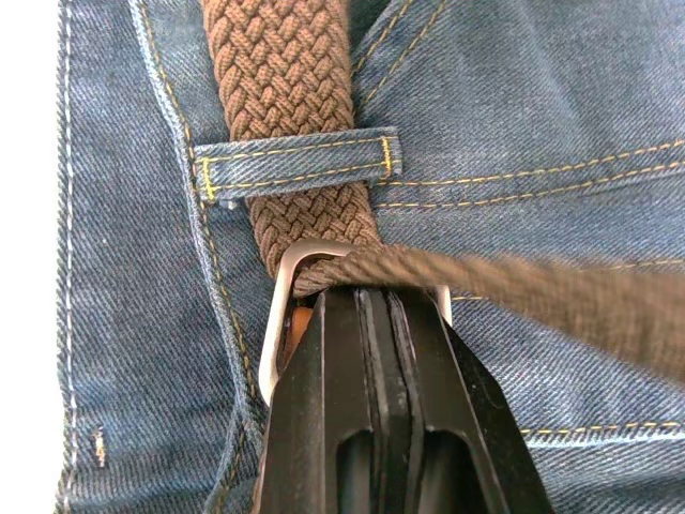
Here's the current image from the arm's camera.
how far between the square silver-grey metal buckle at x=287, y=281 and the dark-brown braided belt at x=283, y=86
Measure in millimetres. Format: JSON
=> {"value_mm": 47}
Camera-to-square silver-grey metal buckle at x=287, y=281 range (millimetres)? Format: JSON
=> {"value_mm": 88}
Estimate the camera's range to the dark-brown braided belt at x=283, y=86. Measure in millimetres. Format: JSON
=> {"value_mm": 99}
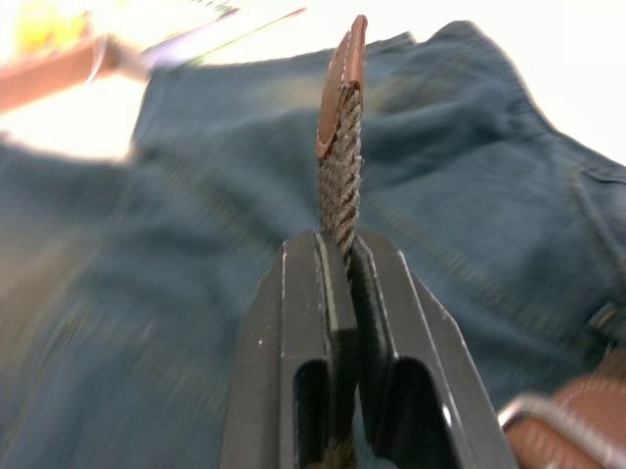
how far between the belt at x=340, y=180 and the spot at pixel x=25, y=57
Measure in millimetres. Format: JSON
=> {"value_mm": 470}
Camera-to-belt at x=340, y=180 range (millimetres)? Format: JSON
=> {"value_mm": 86}
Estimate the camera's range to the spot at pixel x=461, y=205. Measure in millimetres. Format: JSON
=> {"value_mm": 234}
